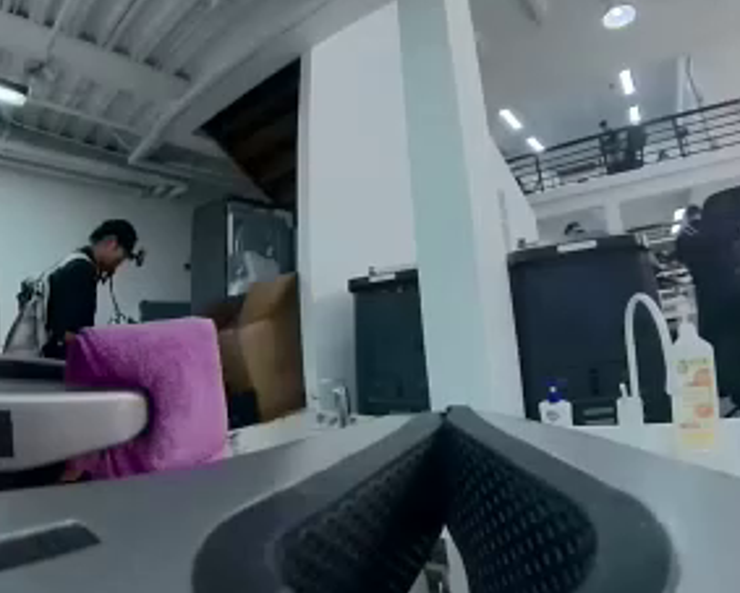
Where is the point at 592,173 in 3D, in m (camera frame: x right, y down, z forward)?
(3.557, -1.905, 5.483)

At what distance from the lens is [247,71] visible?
2225 mm

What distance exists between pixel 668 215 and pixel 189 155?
19.999ft

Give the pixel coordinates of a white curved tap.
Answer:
(631, 340)

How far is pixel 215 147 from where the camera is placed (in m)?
3.282

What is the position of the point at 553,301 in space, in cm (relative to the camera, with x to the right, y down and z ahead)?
(61.4, 3.3, 125.6)

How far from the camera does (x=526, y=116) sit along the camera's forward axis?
6144 mm

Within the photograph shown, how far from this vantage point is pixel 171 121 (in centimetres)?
279.6

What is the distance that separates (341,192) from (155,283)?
286.5 centimetres

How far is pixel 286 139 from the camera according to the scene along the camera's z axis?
285.2 centimetres

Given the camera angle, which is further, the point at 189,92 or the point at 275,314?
the point at 189,92

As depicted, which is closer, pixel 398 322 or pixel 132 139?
pixel 398 322

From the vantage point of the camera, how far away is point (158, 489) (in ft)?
0.244

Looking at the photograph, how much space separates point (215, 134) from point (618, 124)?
630.9 centimetres

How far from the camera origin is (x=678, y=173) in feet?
14.542

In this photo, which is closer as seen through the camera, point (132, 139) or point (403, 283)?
point (403, 283)

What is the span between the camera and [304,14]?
5.659 feet

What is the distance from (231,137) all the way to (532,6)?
5055 millimetres
